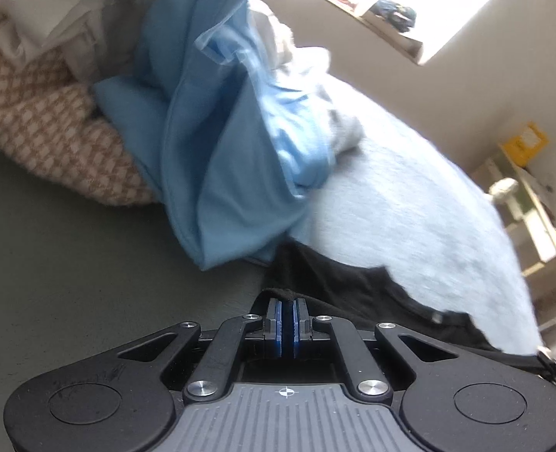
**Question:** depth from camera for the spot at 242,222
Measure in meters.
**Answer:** That's 0.214 meters.

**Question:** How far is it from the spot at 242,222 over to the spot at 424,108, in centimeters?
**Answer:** Approximately 139.1 centimeters.

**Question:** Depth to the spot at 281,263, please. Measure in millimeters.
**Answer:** Estimated at 230 millimeters.

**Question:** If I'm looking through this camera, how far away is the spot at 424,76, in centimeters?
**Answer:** Looks like 111.1 centimeters.

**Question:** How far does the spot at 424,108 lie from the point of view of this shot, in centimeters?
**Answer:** I'd estimate 122.6 centimeters.

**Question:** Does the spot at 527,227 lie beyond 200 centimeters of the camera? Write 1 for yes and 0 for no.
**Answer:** 0

